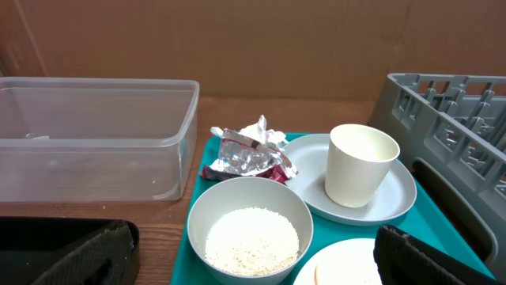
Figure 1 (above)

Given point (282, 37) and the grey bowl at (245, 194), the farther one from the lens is point (282, 37).
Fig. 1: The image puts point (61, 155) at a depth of 26.8 cm.
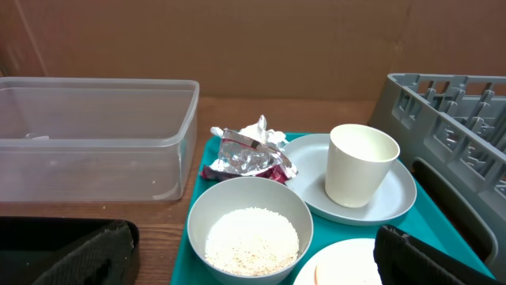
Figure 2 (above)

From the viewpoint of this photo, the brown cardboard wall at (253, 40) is 55.4 cm away.
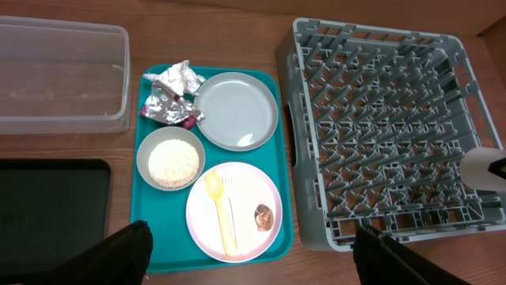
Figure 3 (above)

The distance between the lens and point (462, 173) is 46.4 cm.
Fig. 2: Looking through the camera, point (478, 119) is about 45.9 cm away.
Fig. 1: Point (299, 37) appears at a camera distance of 55.0 cm.
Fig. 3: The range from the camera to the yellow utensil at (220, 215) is 49.4 cm.
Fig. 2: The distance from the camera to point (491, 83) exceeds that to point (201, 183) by 15.2 cm.
